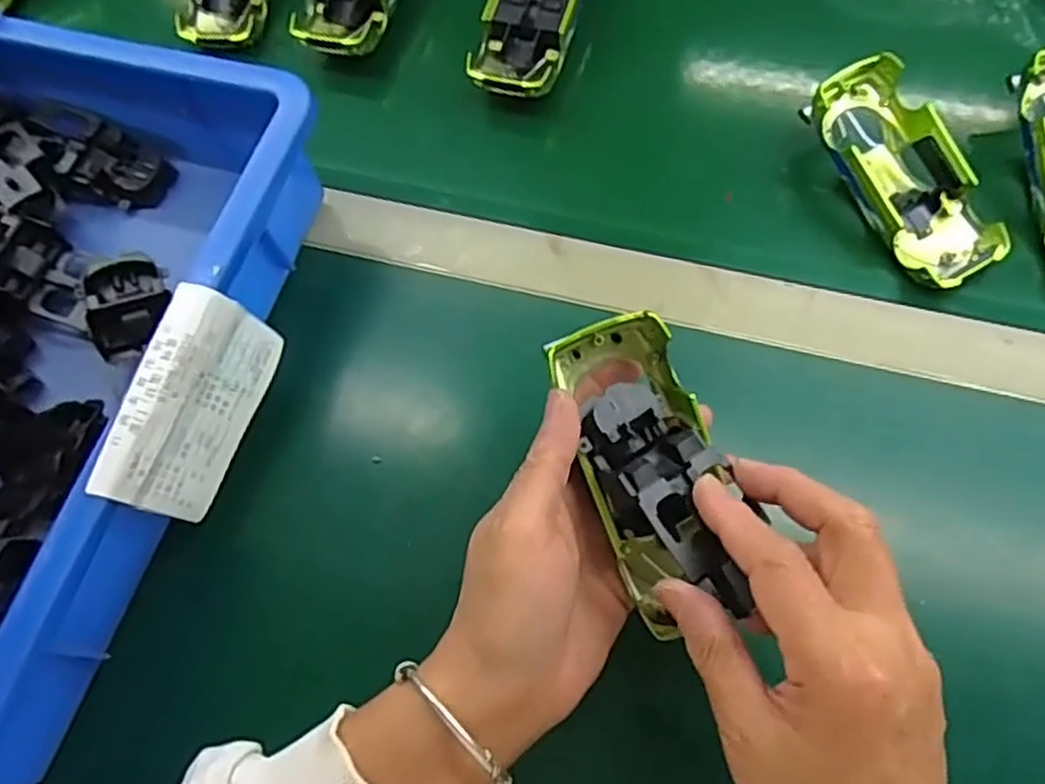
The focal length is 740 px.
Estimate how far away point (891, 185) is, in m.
0.40
